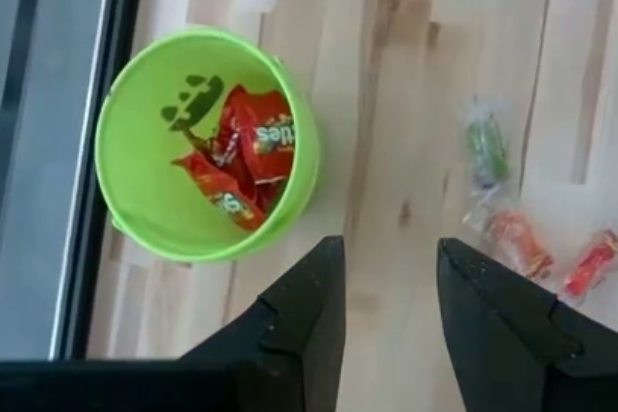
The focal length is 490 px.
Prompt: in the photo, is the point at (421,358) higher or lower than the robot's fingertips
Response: lower

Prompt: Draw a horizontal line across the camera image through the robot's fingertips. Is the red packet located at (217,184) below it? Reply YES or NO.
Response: NO

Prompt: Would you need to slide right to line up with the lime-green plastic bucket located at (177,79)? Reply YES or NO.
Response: NO

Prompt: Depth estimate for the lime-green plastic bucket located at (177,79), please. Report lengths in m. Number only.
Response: 0.358

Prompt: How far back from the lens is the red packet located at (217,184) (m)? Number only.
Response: 0.341

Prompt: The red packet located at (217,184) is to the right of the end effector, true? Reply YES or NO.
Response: NO

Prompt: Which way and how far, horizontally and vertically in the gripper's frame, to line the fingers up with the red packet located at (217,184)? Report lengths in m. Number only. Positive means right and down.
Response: -0.102, 0.068

